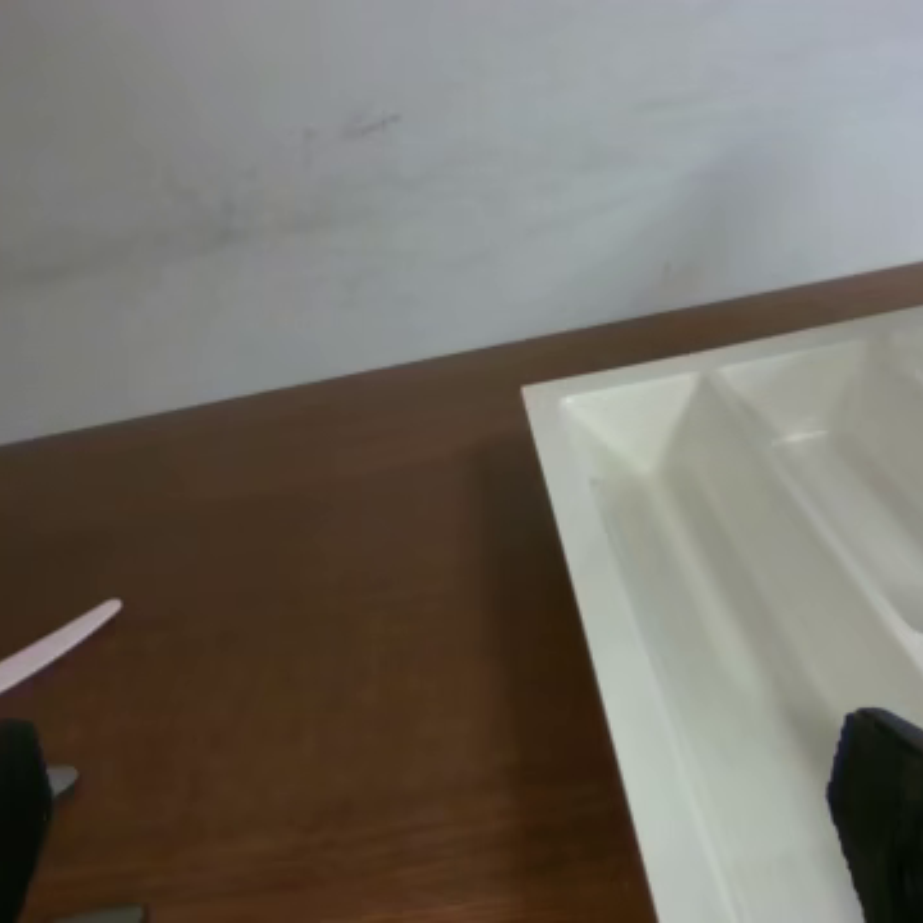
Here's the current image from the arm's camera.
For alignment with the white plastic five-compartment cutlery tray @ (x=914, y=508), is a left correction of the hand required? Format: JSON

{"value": false}

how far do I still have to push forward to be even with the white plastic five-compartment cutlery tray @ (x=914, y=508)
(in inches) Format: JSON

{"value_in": 9.8}

